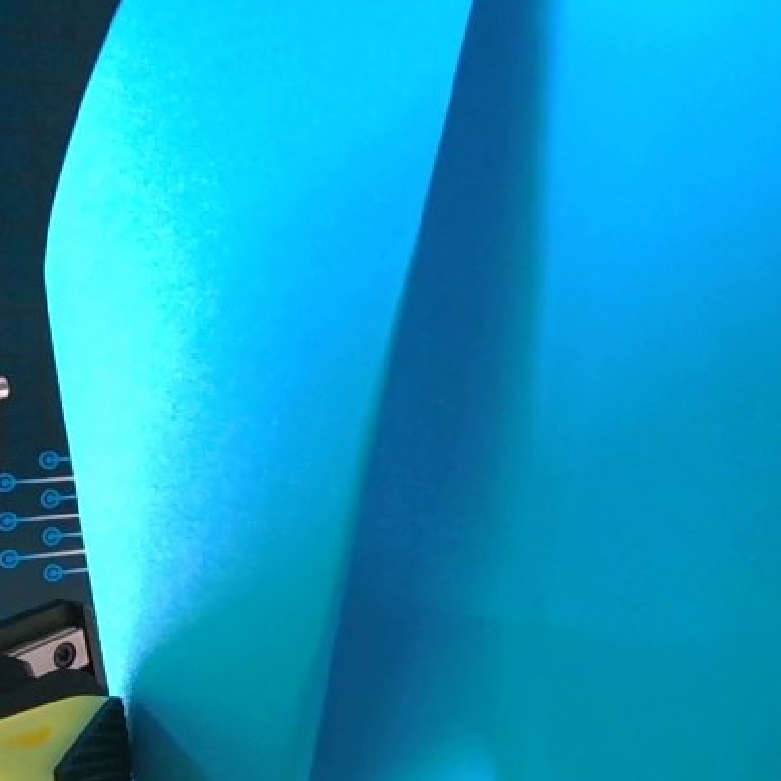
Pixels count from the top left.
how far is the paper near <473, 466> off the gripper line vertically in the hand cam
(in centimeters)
About 4.5 cm up.
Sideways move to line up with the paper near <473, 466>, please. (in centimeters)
1.3 cm right or so.
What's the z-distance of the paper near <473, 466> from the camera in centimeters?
It's 5.8 cm away.
